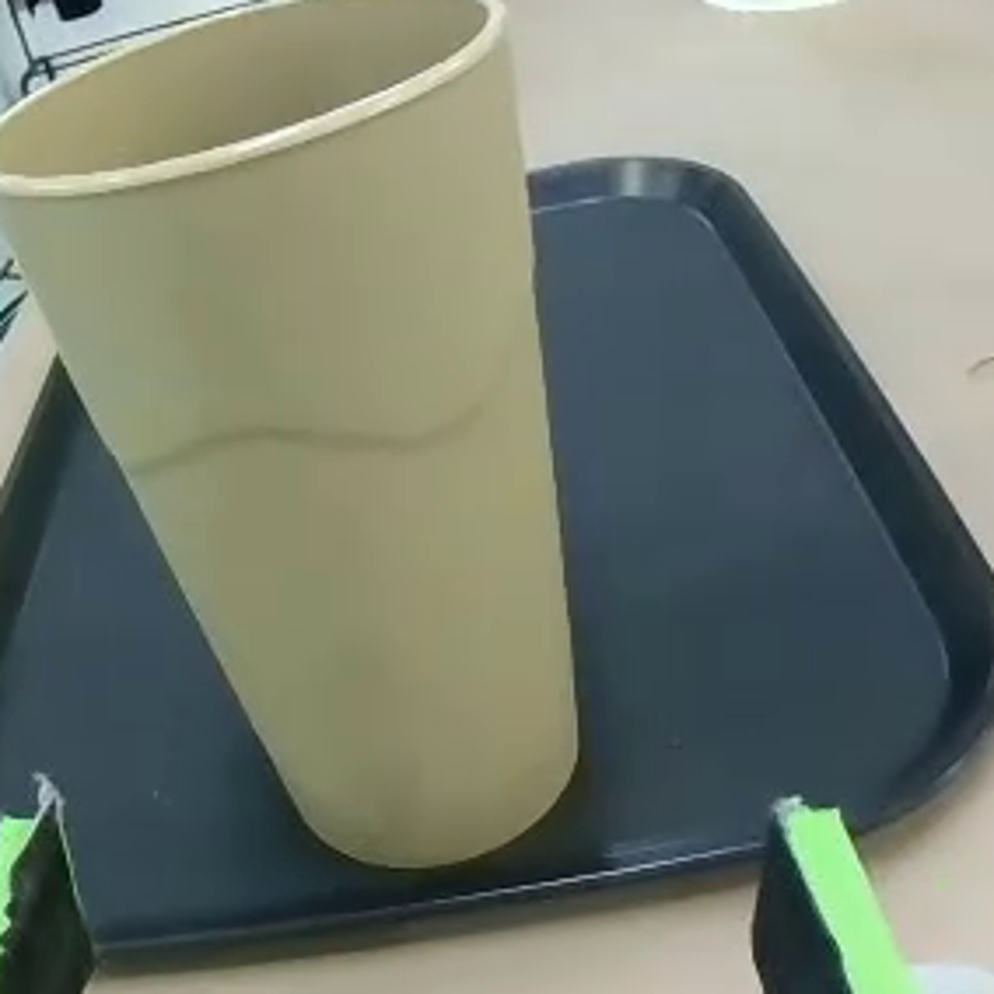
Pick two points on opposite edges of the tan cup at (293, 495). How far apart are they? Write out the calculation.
Real size ≈ 16.7 cm
Edge pixels: (230, 16), (341, 848)
Size in the image = √((341 - 230)² + (848 - 16)²) = 839 px
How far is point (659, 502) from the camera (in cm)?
33.5
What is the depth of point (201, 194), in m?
0.16
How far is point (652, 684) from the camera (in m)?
0.28
